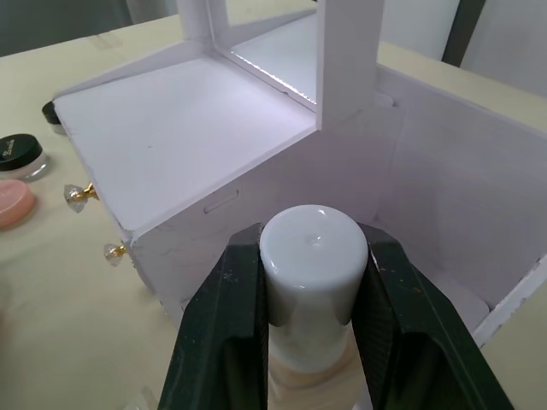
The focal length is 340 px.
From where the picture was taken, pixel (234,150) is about 17.1 cm away.
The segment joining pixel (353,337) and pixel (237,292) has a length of 4.8 cm.
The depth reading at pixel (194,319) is 6.1 cm.
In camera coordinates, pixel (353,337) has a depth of 9.6 cm.
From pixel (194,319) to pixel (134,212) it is 9.7 cm.
